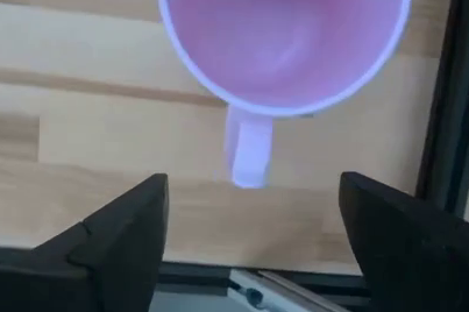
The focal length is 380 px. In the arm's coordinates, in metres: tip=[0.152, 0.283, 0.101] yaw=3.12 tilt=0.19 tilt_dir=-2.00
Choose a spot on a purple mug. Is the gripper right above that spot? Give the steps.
Purple mug: pixel (284, 5)
Going straight down, the gripper lands at: (237, 149)
Offset right in the image ~ 0.036 m
Offset up in the image ~ 0.064 m
Image right, in the arm's axes = (cos(yaw), sin(yaw)) = (cos(3.12), sin(3.12)) = (-1.000, 0.022)
Image up, in the arm's axes = (-sin(yaw), cos(yaw)) = (-0.022, -1.000)
Move = offset right * image right + offset up * image up = 0.036 * (-1.000, 0.022) + 0.064 * (-0.022, -1.000) = (-0.037, -0.063) m
Goal = tip + move = (0.152, 0.283) + (-0.037, -0.063) = (0.115, 0.220) m
Distance to move = sqrt((-0.037)**2 + (-0.063)**2) = 0.073 m
Lined up (within 0.02 m)? 0.073 >= 0.02, so no
